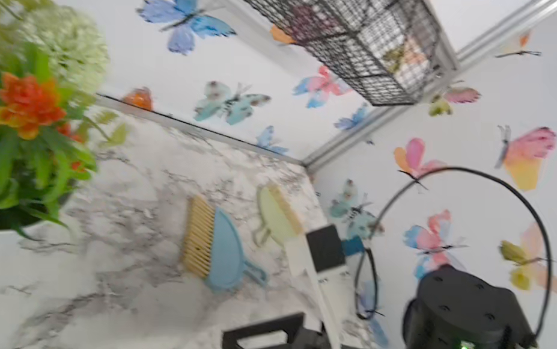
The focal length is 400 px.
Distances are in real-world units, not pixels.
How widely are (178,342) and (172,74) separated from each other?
0.336 m

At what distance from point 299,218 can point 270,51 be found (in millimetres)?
343

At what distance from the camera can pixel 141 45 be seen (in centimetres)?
51.5

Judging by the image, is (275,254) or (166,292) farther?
(275,254)

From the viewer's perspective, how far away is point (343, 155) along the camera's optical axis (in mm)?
979

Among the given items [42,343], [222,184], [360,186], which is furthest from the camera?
[360,186]

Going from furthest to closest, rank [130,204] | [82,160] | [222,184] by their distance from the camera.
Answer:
[222,184] > [130,204] > [82,160]

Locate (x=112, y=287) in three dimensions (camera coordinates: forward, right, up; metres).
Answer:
(0.419, -0.169, -0.107)

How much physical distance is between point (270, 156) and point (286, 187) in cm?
7.1

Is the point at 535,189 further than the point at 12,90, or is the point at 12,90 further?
the point at 535,189

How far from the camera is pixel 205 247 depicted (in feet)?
1.794

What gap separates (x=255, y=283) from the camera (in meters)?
0.614

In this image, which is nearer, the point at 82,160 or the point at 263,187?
the point at 82,160

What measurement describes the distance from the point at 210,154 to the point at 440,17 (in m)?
0.463

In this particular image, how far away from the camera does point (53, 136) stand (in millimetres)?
212

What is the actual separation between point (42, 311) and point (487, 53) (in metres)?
0.857

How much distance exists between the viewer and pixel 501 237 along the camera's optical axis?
0.796m

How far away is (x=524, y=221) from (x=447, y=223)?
13.6cm

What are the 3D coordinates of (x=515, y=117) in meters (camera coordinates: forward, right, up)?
(0.791, 0.463, 0.106)

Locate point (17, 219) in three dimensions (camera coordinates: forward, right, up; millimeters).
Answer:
(245, -158, -25)

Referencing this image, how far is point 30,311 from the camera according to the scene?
346 mm

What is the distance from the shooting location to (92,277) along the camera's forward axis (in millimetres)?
405

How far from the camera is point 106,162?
48.7 centimetres
